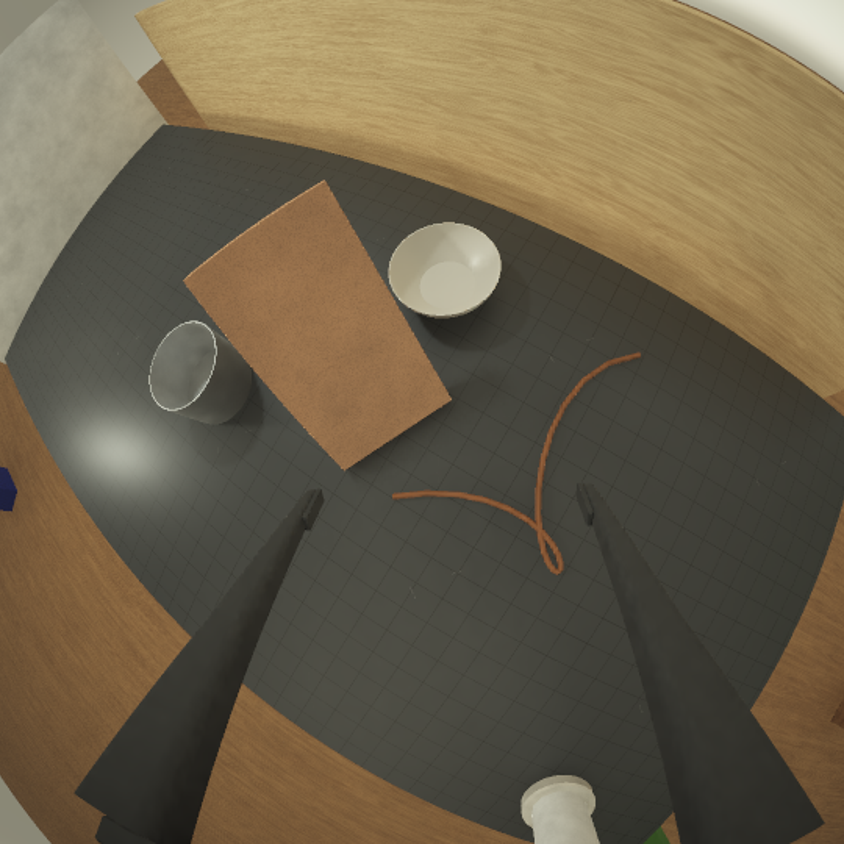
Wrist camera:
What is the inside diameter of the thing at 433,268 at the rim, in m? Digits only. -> 0.13
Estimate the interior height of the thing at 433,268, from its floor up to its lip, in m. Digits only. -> 0.04
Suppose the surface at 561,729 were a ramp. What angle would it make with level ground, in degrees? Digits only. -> 0
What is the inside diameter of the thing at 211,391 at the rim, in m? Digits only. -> 0.11
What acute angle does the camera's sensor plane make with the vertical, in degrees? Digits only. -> 75
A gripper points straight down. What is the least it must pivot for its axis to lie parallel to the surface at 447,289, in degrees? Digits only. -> 90
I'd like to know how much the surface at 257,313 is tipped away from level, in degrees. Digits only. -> 53
